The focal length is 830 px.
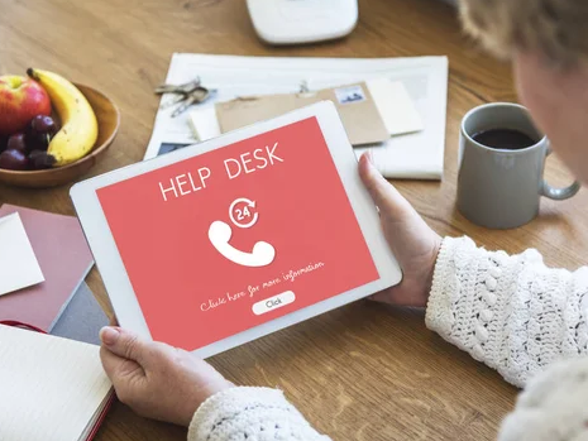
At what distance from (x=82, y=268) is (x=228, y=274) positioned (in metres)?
0.19

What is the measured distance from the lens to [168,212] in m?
0.93

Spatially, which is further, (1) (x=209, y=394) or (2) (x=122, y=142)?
(2) (x=122, y=142)

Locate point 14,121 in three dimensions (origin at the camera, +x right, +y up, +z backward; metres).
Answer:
(-0.37, 0.13, -1.12)

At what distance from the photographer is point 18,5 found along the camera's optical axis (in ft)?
4.62

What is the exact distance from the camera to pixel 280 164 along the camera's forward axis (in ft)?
3.13

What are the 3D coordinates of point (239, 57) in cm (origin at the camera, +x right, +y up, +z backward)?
(-8, 25, -128)

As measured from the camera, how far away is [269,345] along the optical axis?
36.2 inches

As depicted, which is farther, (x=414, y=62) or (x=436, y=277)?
(x=414, y=62)

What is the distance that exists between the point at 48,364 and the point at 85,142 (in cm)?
34

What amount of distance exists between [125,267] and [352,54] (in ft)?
1.84

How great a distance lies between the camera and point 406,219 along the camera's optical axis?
0.94 meters

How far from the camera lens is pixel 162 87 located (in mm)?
1237

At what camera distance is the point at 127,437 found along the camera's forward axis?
846mm

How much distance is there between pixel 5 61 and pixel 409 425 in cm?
87

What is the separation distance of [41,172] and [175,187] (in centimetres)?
23

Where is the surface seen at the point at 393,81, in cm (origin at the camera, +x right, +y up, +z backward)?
(15, 20, -122)

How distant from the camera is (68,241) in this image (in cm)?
102

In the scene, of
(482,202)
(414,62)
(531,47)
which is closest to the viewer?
(531,47)

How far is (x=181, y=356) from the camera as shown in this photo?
0.86 metres

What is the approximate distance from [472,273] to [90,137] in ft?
1.76

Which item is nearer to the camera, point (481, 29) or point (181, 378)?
point (481, 29)

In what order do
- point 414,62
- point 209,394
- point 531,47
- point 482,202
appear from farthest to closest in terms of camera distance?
point 414,62 > point 482,202 > point 209,394 > point 531,47
